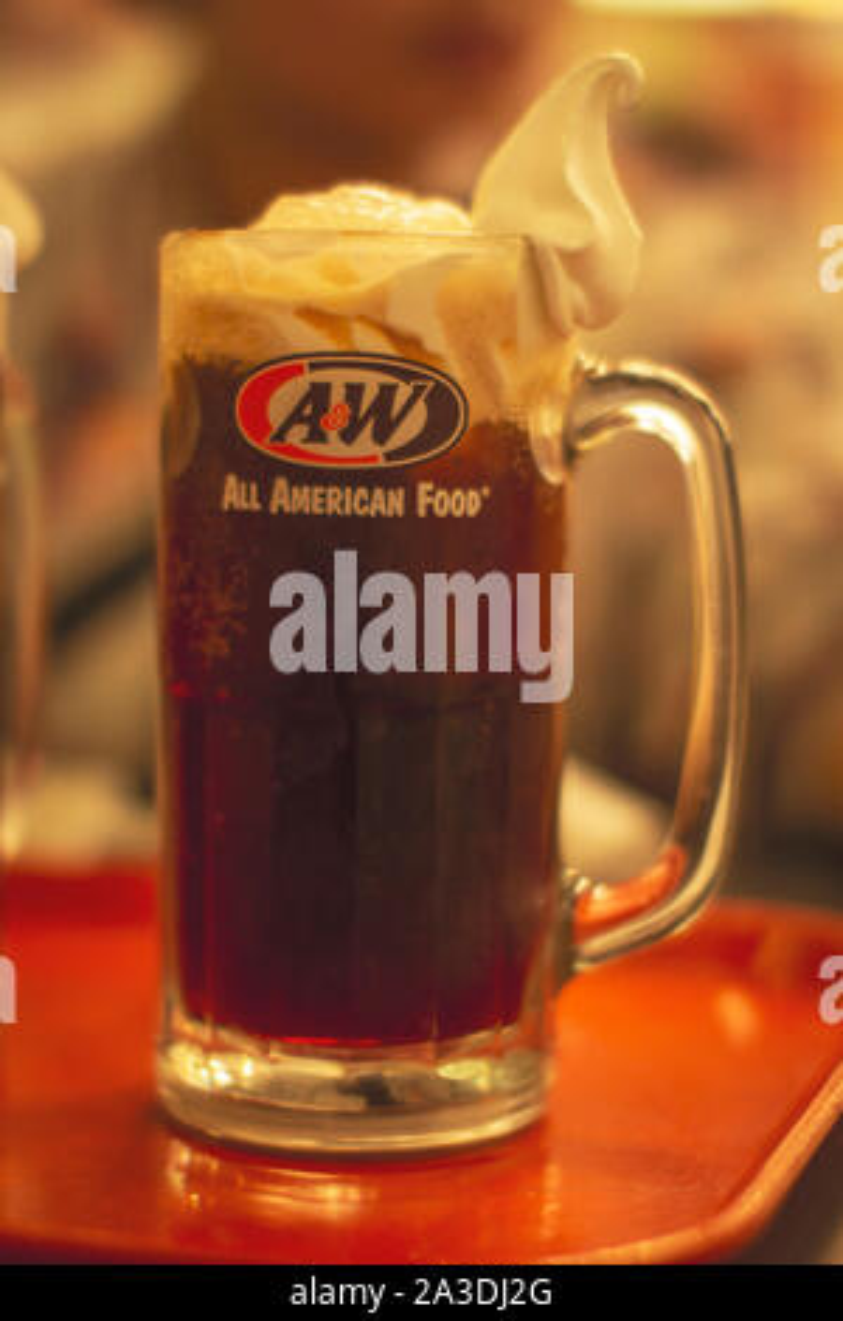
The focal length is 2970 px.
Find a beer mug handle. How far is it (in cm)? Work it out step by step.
Location: (712, 661)
Edge pixels: (672, 931), (678, 375)
Apparent size = sqrt((678 - 672)**2 + (931 - 375)**2) = 556 px
True size ~ 10.0 cm
Depth = focal length * true size / apparent size = 2970 * 10.0 / 556 = 53.4 cm
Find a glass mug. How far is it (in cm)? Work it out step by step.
Location: (386, 754)
Edge pixels: (386, 1150), (394, 240)
Apparent size = sqrt((394 - 386)**2 + (1150 - 240)**2) = 910 px
True size ~ 15.6 cm
Depth = focal length * true size / apparent size = 2970 * 15.6 / 910 = 50.9 cm
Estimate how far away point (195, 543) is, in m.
0.511
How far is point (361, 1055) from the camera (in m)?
0.510
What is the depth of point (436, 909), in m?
0.512
